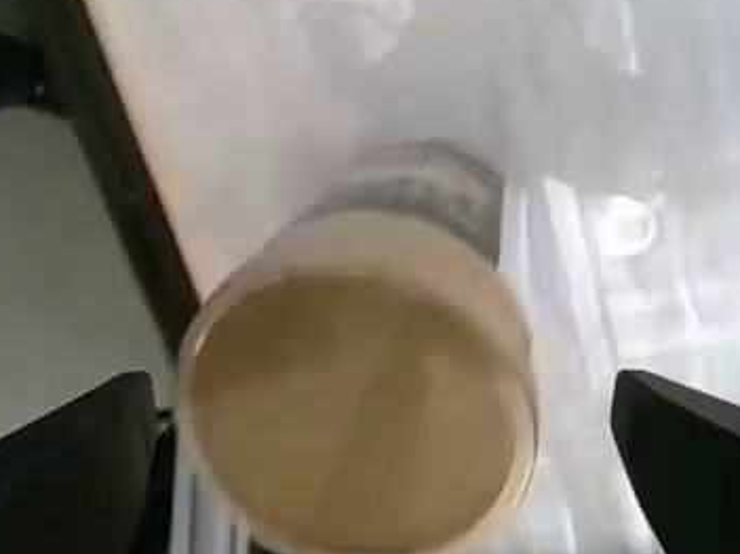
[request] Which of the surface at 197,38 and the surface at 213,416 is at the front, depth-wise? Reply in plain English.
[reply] The surface at 213,416 is in front.
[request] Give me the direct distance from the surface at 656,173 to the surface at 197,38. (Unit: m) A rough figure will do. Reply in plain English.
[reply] Looks like 0.14 m.
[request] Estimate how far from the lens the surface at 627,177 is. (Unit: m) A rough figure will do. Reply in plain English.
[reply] It's about 0.19 m away.
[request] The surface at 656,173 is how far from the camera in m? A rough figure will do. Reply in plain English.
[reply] Its depth is about 0.19 m.
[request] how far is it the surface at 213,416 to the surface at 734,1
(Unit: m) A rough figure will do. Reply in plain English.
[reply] About 0.16 m, straight-line.
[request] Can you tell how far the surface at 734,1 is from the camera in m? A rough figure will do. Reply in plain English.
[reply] The surface at 734,1 sits about 0.17 m away.
